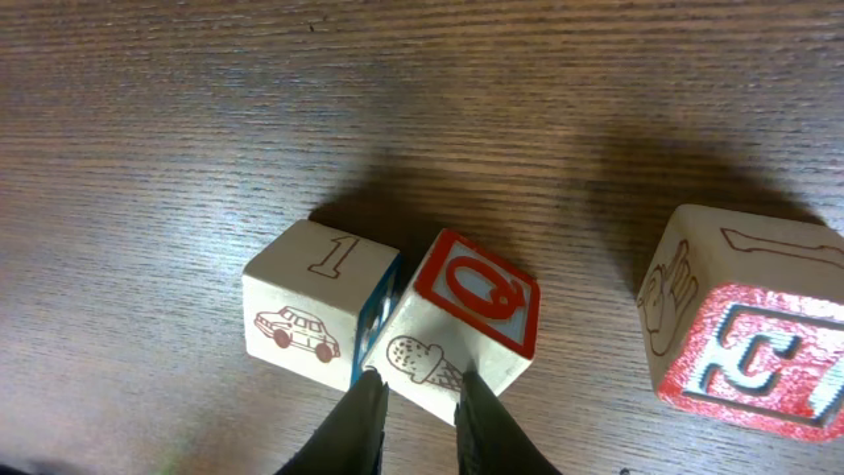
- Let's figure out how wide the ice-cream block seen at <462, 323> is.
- 3.0 cm
